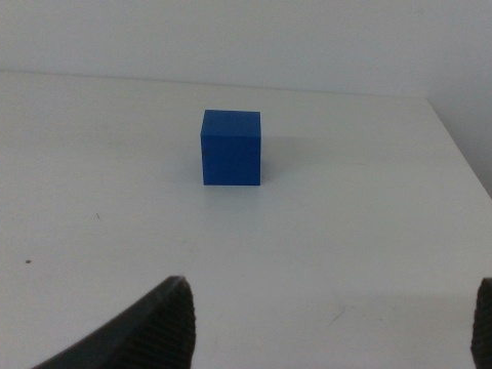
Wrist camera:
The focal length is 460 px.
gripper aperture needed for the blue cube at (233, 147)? ~52mm.
